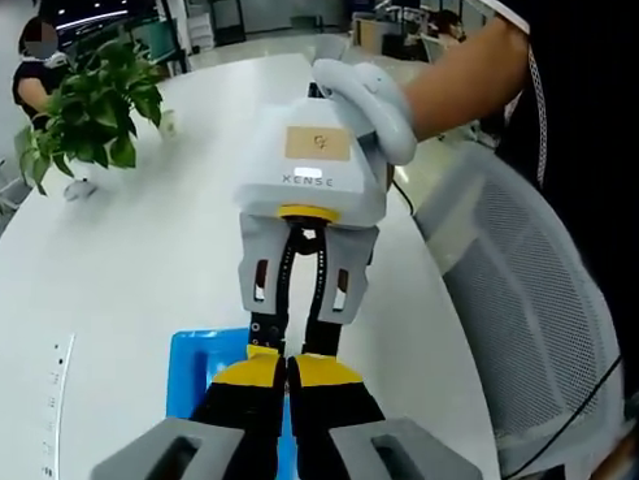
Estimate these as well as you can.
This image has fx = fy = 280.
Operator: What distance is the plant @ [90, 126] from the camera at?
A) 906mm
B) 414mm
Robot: B
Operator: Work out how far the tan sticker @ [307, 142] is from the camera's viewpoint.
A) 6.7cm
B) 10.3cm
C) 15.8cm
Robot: B
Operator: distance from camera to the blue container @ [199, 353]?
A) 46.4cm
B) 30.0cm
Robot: B
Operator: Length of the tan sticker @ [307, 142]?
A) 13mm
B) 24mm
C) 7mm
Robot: B
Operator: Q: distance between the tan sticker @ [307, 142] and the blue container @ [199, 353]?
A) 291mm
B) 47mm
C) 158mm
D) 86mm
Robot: A
